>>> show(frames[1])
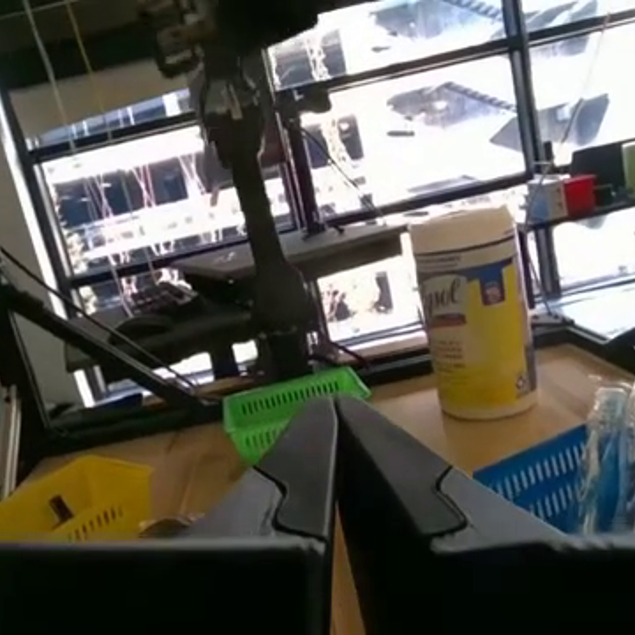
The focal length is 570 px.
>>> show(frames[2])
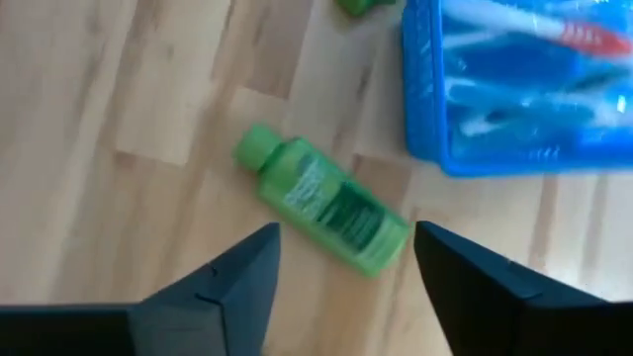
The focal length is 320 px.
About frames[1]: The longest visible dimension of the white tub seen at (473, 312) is 21.3 centimetres.
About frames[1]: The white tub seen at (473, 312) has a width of 10.3 centimetres.
